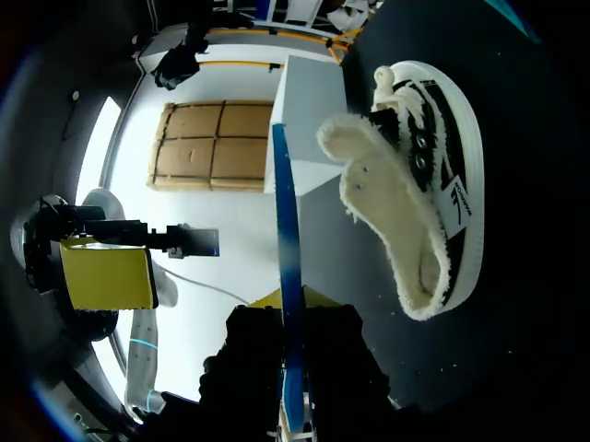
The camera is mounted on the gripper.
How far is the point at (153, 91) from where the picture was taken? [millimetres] ~1398 mm.
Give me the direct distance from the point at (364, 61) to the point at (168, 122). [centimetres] ~174.5 cm.
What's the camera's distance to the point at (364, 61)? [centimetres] ~27.8 cm.
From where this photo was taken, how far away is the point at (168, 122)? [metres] ~1.329 m.
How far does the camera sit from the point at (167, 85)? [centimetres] ~101.9 cm.
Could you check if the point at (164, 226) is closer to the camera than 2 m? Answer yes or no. Yes.
